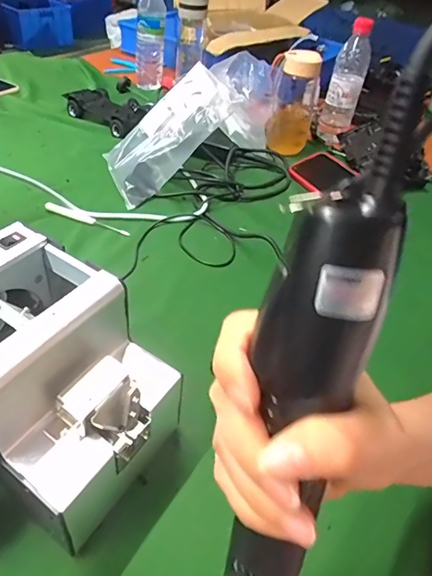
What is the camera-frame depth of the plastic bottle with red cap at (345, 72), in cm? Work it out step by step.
Opposite edges: (366, 16), (328, 143)
Real size parallel to the image plane: about 25.5 cm
Size in the image = sqrt((366 - 328)^2 + (143 - 16)^2) = 133 px
Focal length: about 430 px
Distance from the camera = focal length * real size / size in the image = 430 * 25.5 / 133 = 82.4 cm
